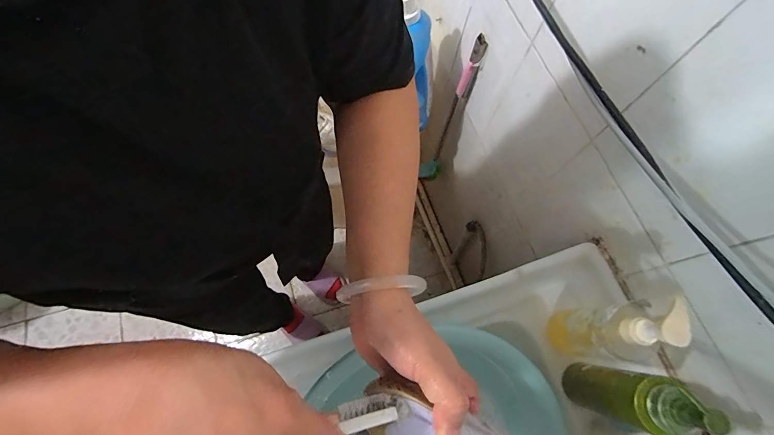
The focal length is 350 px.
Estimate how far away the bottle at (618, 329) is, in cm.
44.7
